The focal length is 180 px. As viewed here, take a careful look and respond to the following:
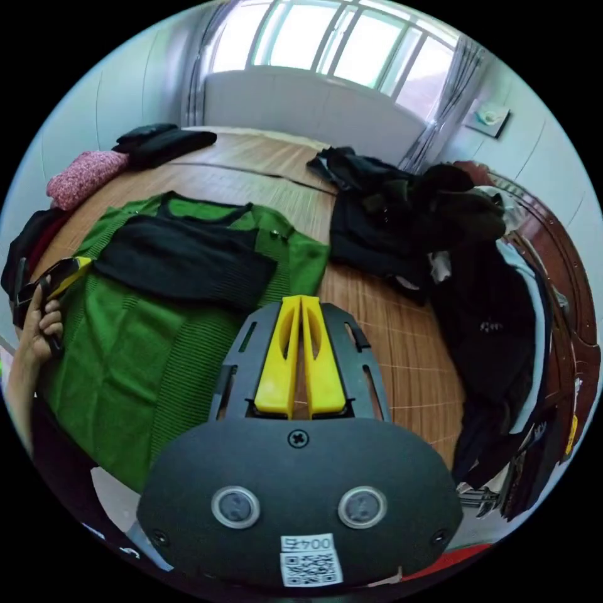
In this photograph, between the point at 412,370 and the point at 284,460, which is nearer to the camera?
the point at 284,460

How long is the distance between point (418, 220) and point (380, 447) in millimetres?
470

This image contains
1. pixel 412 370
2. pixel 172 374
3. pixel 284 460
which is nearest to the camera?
pixel 284 460

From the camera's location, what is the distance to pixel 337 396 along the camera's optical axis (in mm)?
63

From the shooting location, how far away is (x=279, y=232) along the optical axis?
33.8 centimetres

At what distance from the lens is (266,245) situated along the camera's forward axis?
1.017 feet

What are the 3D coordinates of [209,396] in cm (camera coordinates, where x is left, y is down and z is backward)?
(12.2, 11.4, -19.2)

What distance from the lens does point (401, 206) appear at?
387mm

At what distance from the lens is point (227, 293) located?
0.24 meters

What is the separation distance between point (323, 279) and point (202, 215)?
1.042 ft

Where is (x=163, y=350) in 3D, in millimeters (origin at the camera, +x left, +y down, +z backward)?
(201, 61, -202)

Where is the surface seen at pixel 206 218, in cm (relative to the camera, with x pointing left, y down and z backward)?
(22.0, -20.2, -33.7)

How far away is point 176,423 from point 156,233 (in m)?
0.34

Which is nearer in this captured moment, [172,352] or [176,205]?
[172,352]

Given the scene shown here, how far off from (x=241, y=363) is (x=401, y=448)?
2.79 inches

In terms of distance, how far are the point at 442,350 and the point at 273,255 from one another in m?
0.44

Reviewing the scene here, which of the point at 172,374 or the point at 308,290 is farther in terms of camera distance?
the point at 308,290

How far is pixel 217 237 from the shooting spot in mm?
297

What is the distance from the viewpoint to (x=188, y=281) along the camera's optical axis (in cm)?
24.5

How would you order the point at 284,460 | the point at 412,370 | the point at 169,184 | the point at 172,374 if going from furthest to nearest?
the point at 169,184 > the point at 412,370 > the point at 172,374 > the point at 284,460

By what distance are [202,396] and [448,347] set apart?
53.0cm

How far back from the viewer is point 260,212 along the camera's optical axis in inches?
13.86

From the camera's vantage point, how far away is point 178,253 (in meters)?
0.26
